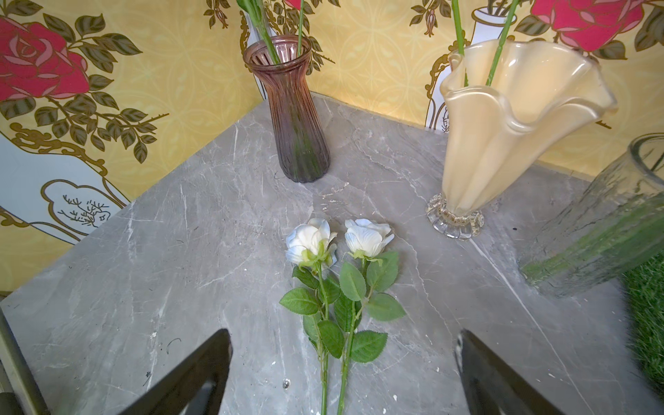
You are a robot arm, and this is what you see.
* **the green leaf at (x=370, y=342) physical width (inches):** 1.5
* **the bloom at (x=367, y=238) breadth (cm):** 6.9
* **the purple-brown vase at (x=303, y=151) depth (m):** 0.417
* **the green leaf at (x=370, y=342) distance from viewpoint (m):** 0.304
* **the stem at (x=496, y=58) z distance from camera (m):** 0.258
